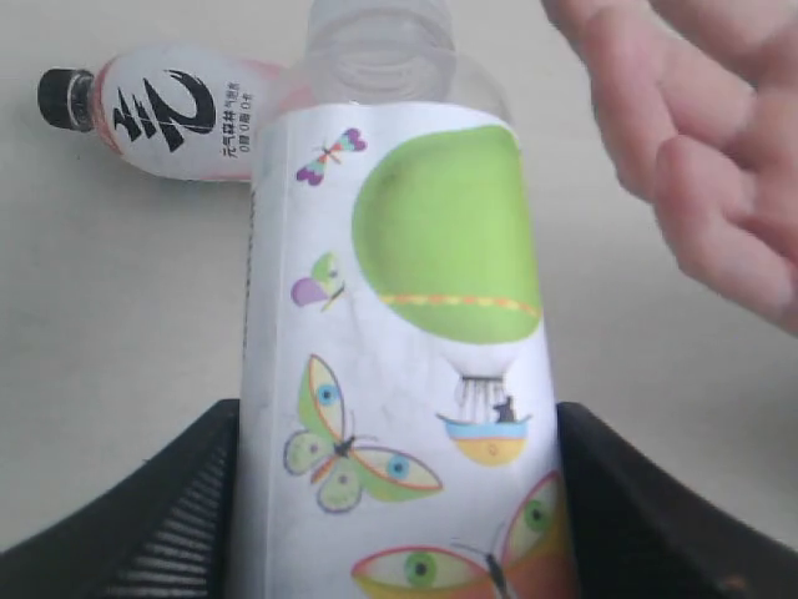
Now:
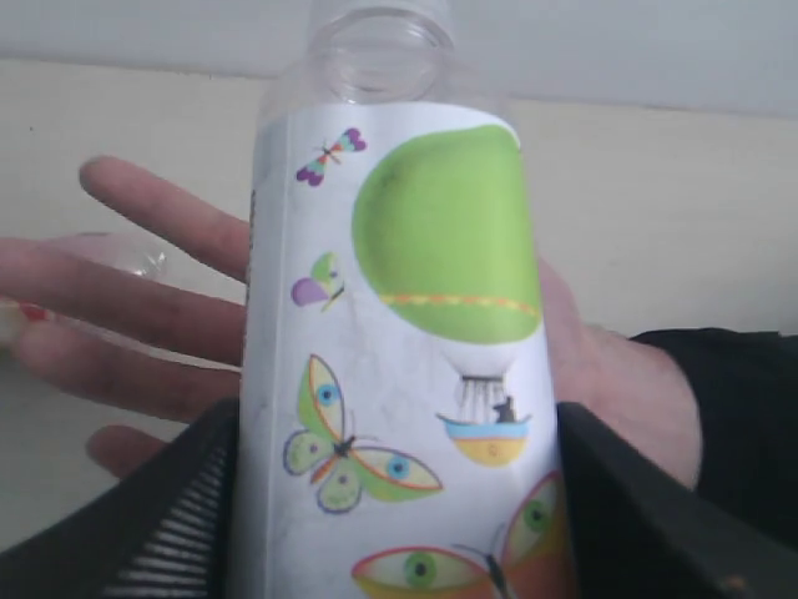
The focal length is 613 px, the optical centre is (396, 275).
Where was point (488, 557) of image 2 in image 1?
moved
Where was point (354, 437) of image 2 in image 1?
moved
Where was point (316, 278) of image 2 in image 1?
moved
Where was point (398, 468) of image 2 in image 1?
moved
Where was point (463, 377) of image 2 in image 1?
moved
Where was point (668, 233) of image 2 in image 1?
out of view
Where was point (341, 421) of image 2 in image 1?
moved
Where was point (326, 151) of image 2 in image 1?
moved
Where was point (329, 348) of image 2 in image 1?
moved
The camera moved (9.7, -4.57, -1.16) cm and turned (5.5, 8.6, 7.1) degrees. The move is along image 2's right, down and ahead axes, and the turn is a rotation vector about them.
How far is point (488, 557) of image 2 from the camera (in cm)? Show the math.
Match in image 1: it moved, so can't triangulate
Depth by eye ≈ 8.5 cm
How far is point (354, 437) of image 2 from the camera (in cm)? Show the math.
Match in image 1: it moved, so can't triangulate
Depth by eye ≈ 8.9 cm
